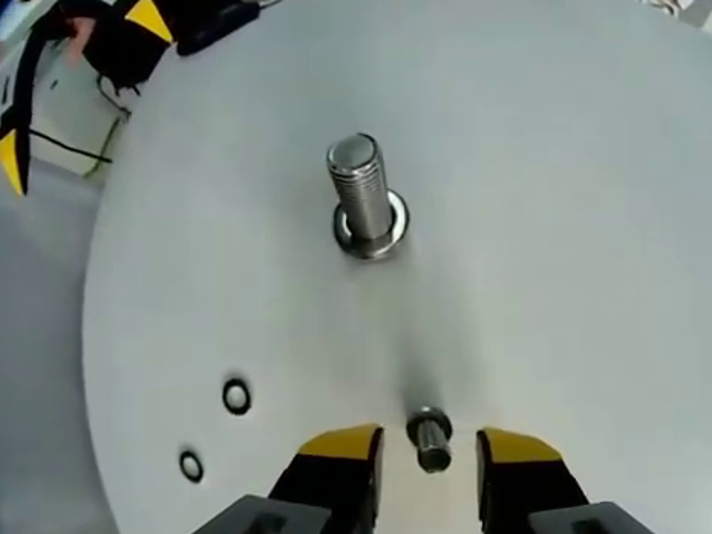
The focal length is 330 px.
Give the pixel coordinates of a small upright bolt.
(431, 429)
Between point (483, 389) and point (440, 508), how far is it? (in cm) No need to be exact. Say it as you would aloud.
six centimetres
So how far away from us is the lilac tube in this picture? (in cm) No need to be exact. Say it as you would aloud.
not found
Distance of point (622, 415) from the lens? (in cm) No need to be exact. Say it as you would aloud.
eleven centimetres
